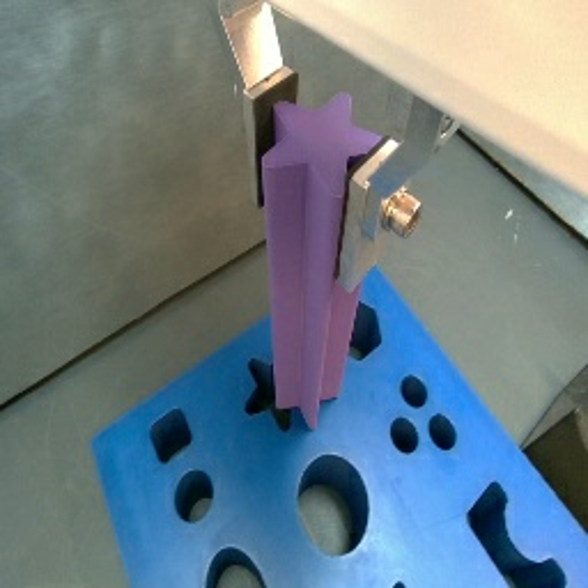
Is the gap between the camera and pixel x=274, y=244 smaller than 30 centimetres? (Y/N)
Y
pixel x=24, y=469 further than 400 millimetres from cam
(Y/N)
N
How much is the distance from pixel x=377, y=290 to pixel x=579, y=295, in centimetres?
It comes to 23.7 centimetres.
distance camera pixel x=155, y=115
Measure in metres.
It's 0.305 metres away.
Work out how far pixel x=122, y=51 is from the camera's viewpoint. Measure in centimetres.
It's 28.8 centimetres away.
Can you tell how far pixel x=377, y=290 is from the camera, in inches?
It's about 11.4 inches away.
